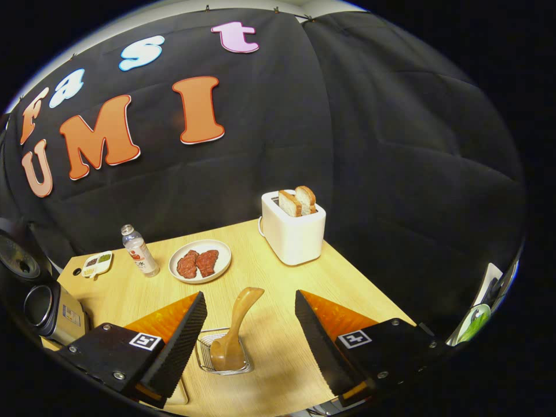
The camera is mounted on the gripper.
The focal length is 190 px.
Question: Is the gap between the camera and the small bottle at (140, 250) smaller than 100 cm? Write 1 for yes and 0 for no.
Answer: 1

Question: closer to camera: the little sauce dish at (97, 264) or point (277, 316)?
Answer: point (277, 316)

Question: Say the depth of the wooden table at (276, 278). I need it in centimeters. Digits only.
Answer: 44.1

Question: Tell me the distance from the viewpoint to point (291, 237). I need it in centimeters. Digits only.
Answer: 43.9

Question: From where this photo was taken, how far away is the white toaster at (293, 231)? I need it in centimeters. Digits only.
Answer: 43.3

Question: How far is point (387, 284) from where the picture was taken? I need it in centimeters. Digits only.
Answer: 64.7

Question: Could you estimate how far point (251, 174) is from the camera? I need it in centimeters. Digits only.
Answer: 69.9

